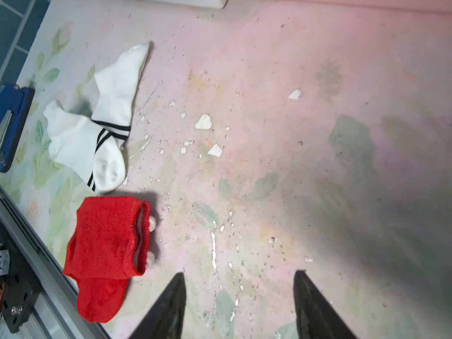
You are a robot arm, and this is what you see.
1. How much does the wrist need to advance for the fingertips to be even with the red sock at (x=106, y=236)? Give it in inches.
4.4 inches
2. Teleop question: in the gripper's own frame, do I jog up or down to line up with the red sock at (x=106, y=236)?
down
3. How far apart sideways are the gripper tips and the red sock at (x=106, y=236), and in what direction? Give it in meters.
left 0.147 meters
